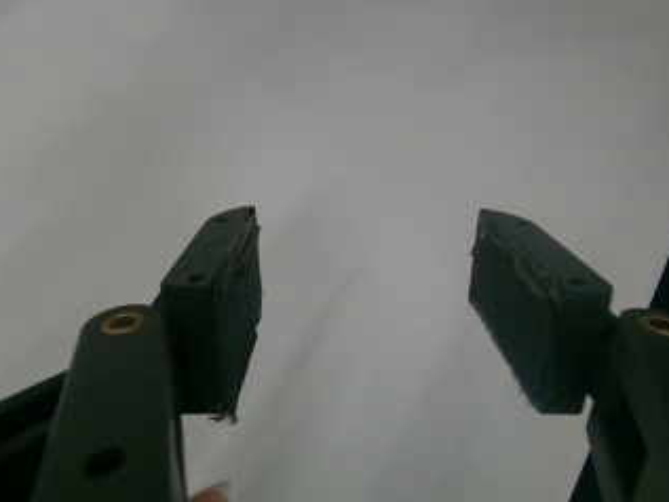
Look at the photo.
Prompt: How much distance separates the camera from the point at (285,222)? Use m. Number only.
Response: 0.18

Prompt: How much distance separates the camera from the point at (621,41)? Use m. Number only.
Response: 0.24

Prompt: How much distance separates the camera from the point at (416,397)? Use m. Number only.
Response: 0.17

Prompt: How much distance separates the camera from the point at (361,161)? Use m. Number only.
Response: 0.20

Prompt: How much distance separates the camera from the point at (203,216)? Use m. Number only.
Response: 0.18

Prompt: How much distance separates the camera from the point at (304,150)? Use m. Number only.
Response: 0.20

